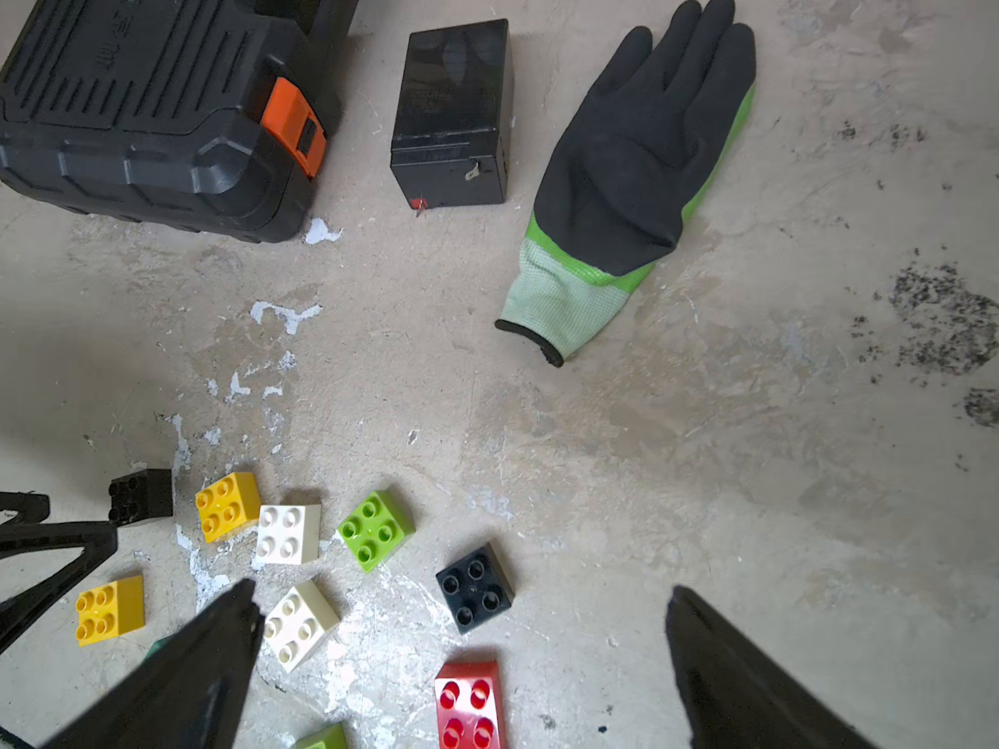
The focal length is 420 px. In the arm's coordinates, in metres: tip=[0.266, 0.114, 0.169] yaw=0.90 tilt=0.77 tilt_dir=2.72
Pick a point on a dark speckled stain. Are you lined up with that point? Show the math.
Dark speckled stain: at (947, 324)
Where the gripper would land if lowered vertically: (519, 545)
Error right in the picture ~ 0.228 m
Error up in the picture ~ 0.108 m
Picture right, in the arm's axes = (cos(yaw), sin(yaw)) = (cos(0.90), sin(0.90)) = (0.622, 0.783)
Picture up, in the arm's axes = (-sin(yaw), cos(yaw)) = (-0.783, 0.622)
Move = error right * picture right + error up * picture up = 0.228 * (0.622, 0.783) + 0.108 * (-0.783, 0.622) = (0.057, 0.246) m
Goal = tip + move = (0.266, 0.114) + (0.057, 0.246) = (0.323, 0.360) m
Length of the move = sqrt(0.057**2 + 0.246**2) = 0.253 m
Lined up (within 0.02 m)? 0.253 >= 0.02, so no
